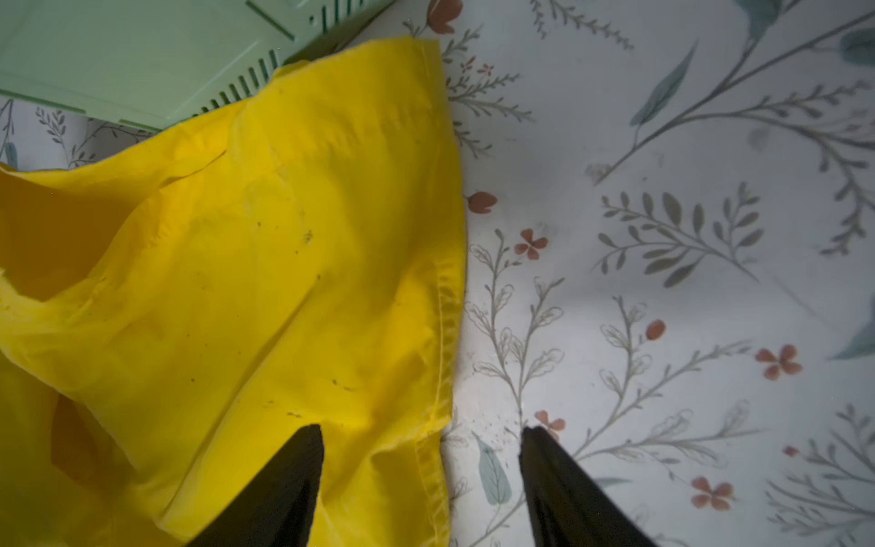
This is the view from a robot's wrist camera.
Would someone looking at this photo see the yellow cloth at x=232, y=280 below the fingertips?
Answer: no
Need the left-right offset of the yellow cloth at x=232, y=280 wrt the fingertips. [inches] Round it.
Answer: 4 in left
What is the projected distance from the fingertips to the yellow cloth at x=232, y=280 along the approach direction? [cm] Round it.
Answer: 9 cm
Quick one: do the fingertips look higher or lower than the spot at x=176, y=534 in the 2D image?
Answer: higher
